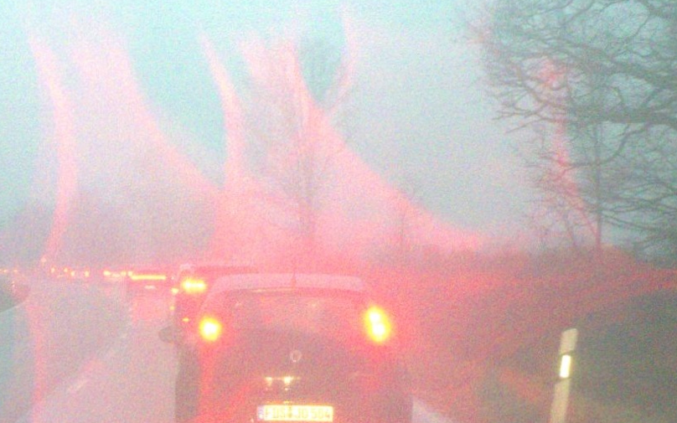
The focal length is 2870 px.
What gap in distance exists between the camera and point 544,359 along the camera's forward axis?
24708mm

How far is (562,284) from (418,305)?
19.0ft

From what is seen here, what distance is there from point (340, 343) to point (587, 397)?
20.1ft

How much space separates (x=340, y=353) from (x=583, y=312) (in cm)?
611

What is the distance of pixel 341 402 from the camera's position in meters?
18.9

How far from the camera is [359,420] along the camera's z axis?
18900 mm

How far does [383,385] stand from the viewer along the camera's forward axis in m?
18.9

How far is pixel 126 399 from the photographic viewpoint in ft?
61.4

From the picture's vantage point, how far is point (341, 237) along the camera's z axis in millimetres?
18846

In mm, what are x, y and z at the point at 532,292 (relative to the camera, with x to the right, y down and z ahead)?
(1667, 693, 24734)

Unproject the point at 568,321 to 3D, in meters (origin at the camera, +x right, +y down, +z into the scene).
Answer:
(1.97, 0.93, 24.63)

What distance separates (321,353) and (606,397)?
243 inches

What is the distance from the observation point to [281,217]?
62.4ft

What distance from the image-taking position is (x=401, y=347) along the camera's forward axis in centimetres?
1918

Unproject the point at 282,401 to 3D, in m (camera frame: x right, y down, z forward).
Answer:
(-0.36, 1.24, 18.89)

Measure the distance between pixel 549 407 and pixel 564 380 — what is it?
0.26 meters

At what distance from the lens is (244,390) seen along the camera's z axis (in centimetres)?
1889
